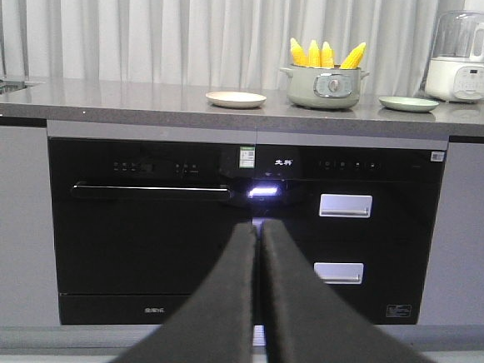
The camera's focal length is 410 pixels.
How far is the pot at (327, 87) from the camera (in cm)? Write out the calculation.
Physical span ≈ 22.7 cm
Edge pixels: (288, 86), (360, 88)
Span in the image = sqrt((360 - 288)^2 + (88 - 86)^2) = 72 px
Depth = focal length * physical span / span in the image = 410 * 22.7 / 72 = 129.3 cm
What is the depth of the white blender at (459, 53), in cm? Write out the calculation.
Physical span ≈ 36.0 cm
Edge pixels: (456, 101), (462, 10)
Span in the image = sqrt((462 - 456)^2 + (101 - 10)^2) = 91 px
Depth = focal length * physical span / span in the image = 410 * 36.0 / 91 = 162.2 cm
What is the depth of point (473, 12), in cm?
163.5
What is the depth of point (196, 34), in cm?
171.4
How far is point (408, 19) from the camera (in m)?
1.744
